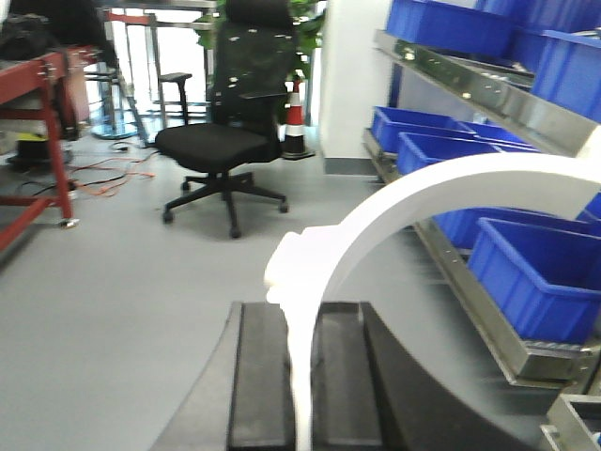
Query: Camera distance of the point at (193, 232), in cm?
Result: around 225.4 centimetres
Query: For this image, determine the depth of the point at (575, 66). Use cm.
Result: around 101.3 centimetres
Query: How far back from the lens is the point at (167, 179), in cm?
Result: around 282.4 centimetres
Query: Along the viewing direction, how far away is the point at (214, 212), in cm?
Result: around 245.5 centimetres
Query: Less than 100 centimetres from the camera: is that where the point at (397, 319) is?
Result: no
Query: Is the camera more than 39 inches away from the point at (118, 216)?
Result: yes
